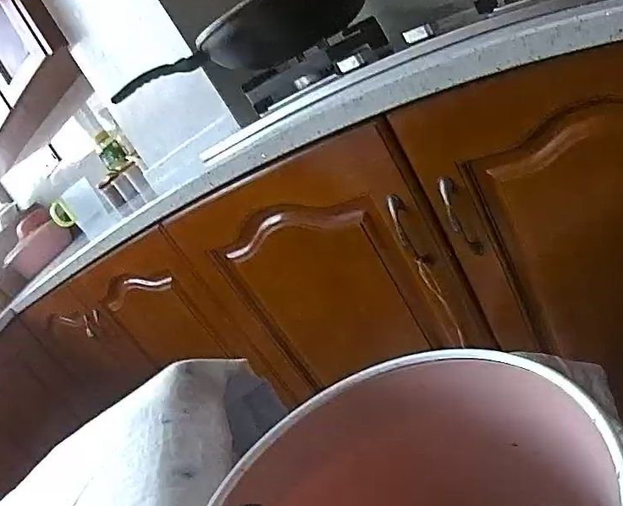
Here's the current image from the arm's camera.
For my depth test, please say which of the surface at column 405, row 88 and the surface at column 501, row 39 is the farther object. the surface at column 405, row 88
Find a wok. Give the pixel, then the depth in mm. column 291, row 10, 783 millimetres
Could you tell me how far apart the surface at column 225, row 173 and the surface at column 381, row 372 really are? 529 millimetres
